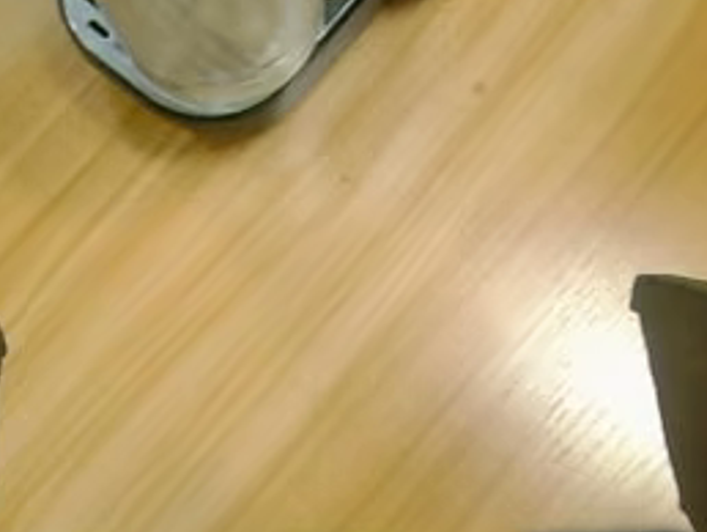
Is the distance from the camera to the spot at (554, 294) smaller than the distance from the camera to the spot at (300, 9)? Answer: No.
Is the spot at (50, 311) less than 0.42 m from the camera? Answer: Yes.
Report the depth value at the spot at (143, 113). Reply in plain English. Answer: 0.282 m or so.
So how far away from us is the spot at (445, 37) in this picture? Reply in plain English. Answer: I'd say 0.297 m.
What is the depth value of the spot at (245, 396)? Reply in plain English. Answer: That's 0.257 m.
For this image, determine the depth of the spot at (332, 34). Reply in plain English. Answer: 0.269 m, roughly.
